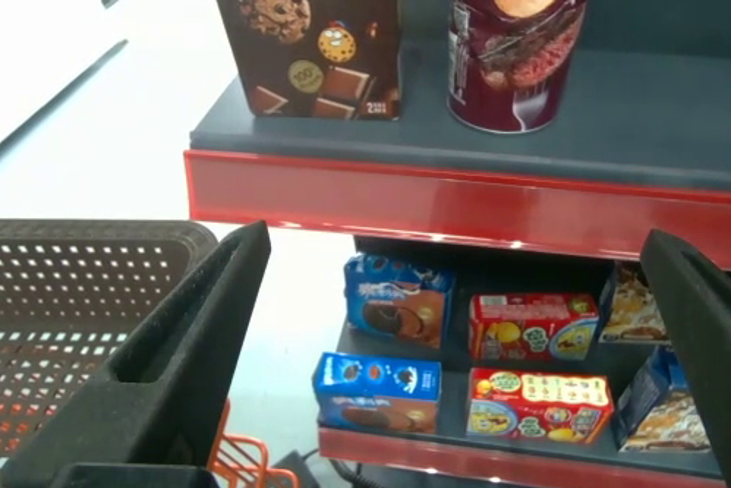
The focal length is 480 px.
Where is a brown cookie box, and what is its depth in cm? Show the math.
Pixel: (315, 46)
Edges: (235, 60), (397, 60)
Span in the image = 397 - 235 = 162 px
True span ≈ 9.0 cm
Depth = focal length × true span / span in the image = 480 × 9.0 / 162 = 26.7 cm
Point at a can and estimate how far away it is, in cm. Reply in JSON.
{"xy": [513, 35], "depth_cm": 22.9}
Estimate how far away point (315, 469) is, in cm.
93.5
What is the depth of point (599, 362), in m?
0.600
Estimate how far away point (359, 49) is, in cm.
24.7
